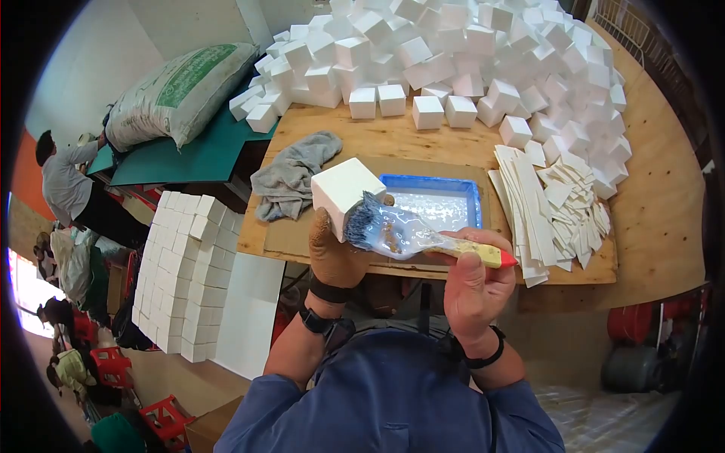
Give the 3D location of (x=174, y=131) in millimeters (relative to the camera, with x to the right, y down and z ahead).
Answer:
(-591, -298, 491)

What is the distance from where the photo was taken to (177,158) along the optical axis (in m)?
0.614

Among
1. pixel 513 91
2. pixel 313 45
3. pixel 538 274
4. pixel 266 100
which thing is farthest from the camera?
pixel 266 100

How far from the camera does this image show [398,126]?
57.2 cm

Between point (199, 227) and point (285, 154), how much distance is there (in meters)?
0.379

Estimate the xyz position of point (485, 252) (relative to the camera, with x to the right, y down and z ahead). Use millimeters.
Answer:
(119, 25, 209)

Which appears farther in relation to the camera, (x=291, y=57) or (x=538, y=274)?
(x=291, y=57)

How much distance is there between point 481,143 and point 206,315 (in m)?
0.993

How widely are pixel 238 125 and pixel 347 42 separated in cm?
45.0

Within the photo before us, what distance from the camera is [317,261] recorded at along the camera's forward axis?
32.6 centimetres

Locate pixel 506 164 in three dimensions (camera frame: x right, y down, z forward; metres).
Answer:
(0.326, -0.147, 0.456)

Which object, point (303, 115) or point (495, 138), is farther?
point (303, 115)

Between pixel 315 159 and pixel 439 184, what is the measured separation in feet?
0.930

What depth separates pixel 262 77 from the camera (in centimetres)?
62.6

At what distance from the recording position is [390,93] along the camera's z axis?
544 mm

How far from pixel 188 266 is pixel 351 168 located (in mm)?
678

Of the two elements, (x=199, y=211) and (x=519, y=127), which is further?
(x=199, y=211)

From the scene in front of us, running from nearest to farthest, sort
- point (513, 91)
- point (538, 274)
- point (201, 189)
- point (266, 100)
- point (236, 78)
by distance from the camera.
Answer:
point (538, 274) → point (513, 91) → point (266, 100) → point (236, 78) → point (201, 189)

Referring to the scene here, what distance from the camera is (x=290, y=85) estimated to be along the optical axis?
1.895ft

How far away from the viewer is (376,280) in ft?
3.945

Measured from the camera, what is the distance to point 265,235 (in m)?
0.507

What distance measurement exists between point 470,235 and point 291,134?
0.567 metres

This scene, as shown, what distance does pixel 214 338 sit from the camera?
2.129ft
